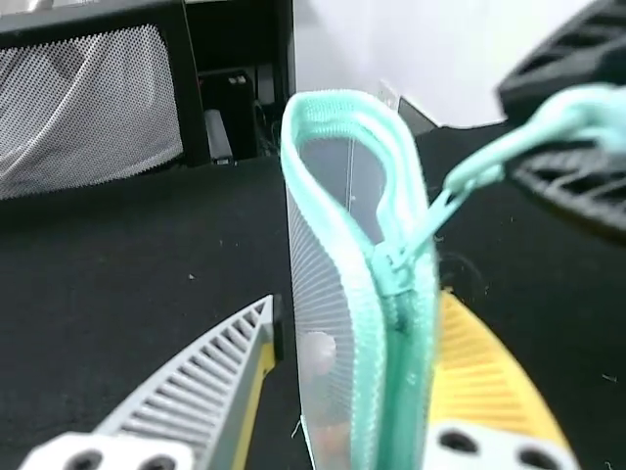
| the slider at (392, 263) depth from viewpoint | 102 mm. |
| measured distance the surface at (28, 332) to the slider at (392, 263) | 344 mm. |
| depth to the surface at (523, 243) | 411 mm. |
| deeper of the surface at (28, 332) and the surface at (460, 226) | The surface at (460, 226). |
| the surface at (240, 399) to the surface at (529, 432) straight line | 55 mm. |
| Euclidean the surface at (523, 243)–the surface at (455, 347) | 356 mm. |
| the surface at (460, 226) to the surface at (493, 239) straight line | 32 mm. |
